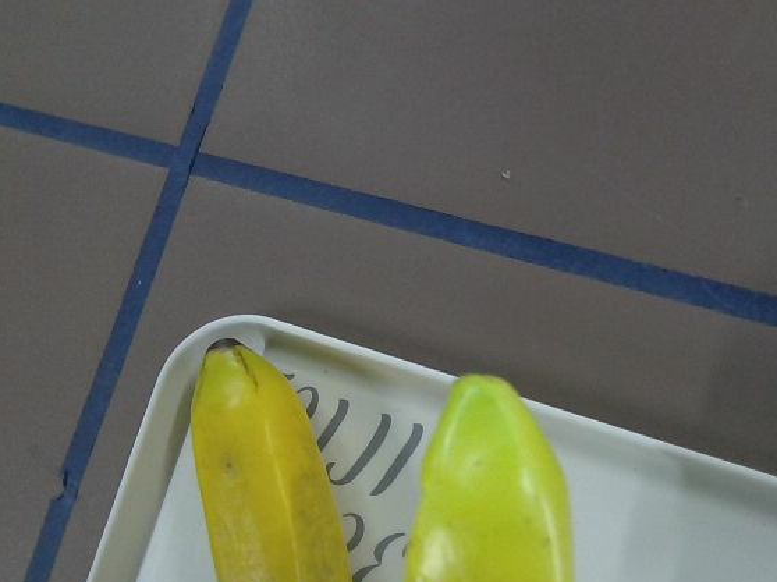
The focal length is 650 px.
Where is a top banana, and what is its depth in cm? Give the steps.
Position in the image: (270, 514)
Endpoints: (206, 516), (332, 497)
Size in the image = √((332 - 206)² + (516 - 497)²) = 127 px
Real size ≈ 3.8 cm
Distance from the camera = focal length × real size / size in the image = 650 × 3.8 / 127 = 19.4 cm
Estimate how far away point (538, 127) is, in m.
0.23
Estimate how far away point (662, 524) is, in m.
0.20
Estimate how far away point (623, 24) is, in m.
0.23
